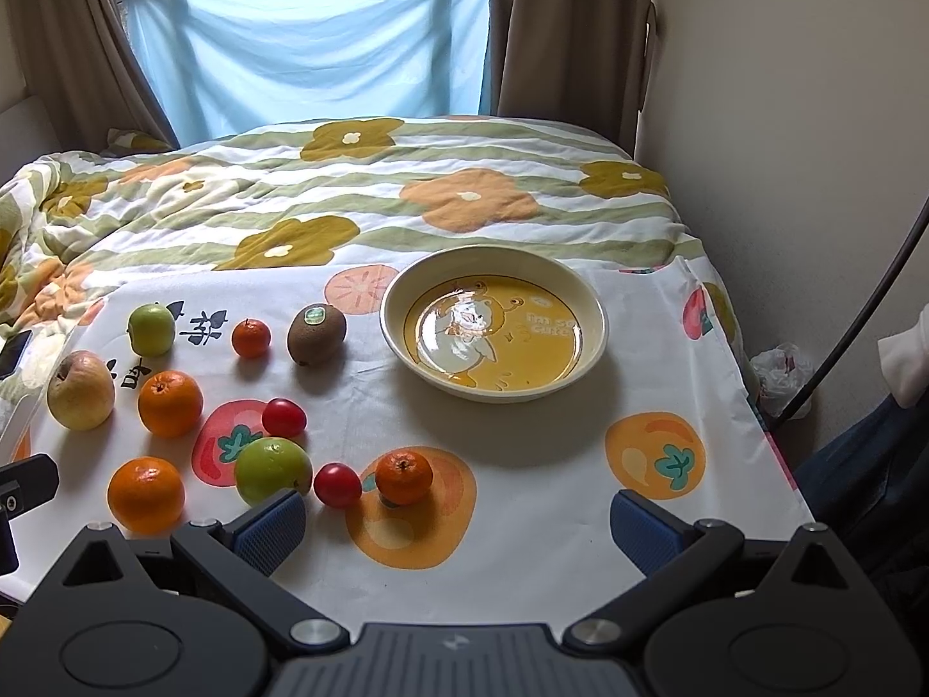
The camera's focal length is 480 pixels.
The depth of the yellow apple at <81, 391> is 32.2 cm.
Comparing how far the bed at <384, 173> and the small mandarin are from the camera, the farther is the bed.
